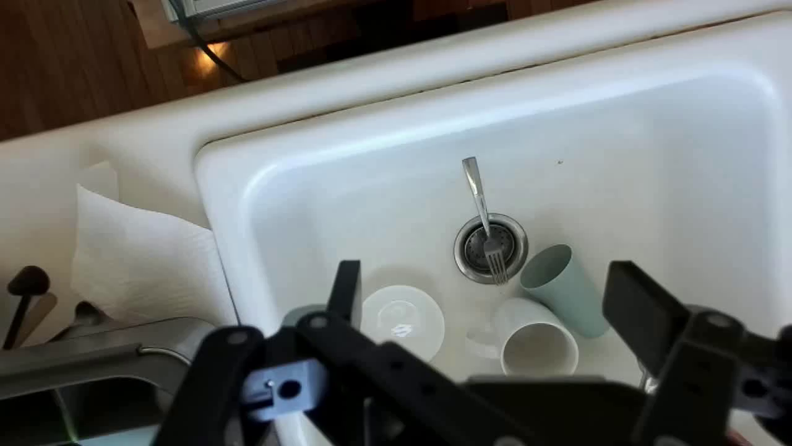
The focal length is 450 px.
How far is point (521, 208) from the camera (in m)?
0.694
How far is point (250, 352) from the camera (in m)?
0.104
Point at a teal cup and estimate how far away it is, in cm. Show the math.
Location: (554, 279)
Opposite edges: (538, 254), (590, 337)
Size in the image = sqrt((590 - 538)**2 + (337 - 254)**2) = 98 px
True size ~ 14.8 cm
Depth = focal length * true size / size in the image = 450 * 14.8 / 98 = 68.0 cm
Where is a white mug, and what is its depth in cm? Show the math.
Location: (526, 339)
Opposite edges: (491, 318), (573, 371)
Size in the image = sqrt((573 - 491)**2 + (371 - 318)**2) = 98 px
True size ~ 13.4 cm
Depth = focal length * true size / size in the image = 450 * 13.4 / 98 = 61.5 cm
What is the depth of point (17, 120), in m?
1.397
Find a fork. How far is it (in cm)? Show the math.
Location: (493, 251)
Opposite edges: (470, 157), (501, 284)
Size in the image = sqrt((501 - 470)**2 + (284 - 157)**2) = 131 px
True size ~ 20.5 cm
Depth = focal length * true size / size in the image = 450 * 20.5 / 131 = 70.4 cm
